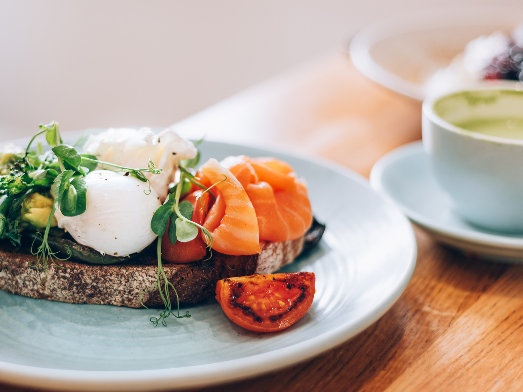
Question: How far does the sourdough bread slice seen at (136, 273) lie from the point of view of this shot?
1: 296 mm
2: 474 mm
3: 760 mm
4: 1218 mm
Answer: 1

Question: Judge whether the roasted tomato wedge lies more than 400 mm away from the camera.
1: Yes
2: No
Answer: 2

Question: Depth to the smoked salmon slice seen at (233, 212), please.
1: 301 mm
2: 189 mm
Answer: 1

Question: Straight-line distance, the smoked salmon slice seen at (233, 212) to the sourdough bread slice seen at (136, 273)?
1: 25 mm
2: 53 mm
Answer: 2

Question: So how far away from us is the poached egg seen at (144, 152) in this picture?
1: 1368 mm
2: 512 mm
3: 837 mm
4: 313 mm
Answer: 4

